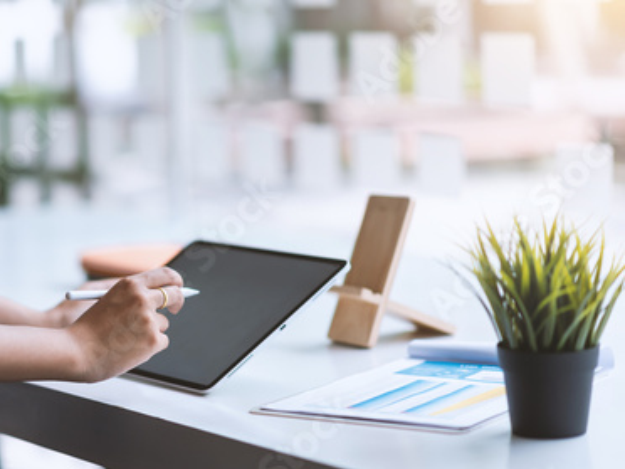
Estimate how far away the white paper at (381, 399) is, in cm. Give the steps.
Endpoints: (255, 410), (507, 408)
Real span ≈ 23.0 cm
Apparent span = √((507 − 255)² + (410 − 408)²) = 252 px
Focal length ≈ 1830 px
Depth = focal length × real span ÷ apparent span = 1830 × 23.0 ÷ 252 = 167.0 cm
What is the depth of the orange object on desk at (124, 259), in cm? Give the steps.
Endpoints: (79, 259), (180, 250)
Real span ≈ 13.5 cm
Apparent span = √((180 − 79)² + (259 − 250)²) = 101 px
Depth = focal length × real span ÷ apparent span = 1830 × 13.5 ÷ 101 = 244.6 cm
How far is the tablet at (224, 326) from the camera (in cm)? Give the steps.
Endpoints: (130, 373), (345, 262)
Real span ≈ 24.0 cm
Apparent span = √((345 − 130)² + (373 − 262)²) = 242 px
Depth = focal length × real span ÷ apparent span = 1830 × 24.0 ÷ 242 = 181.5 cm
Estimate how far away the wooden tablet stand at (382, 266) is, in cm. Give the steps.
Endpoints: (370, 195), (369, 348)
Real span ≈ 16.3 cm
Apparent span = √((370 − 369)² + (348 − 195)²) = 153 px
Depth = focal length × real span ÷ apparent span = 1830 × 16.3 ÷ 153 = 195.0 cm
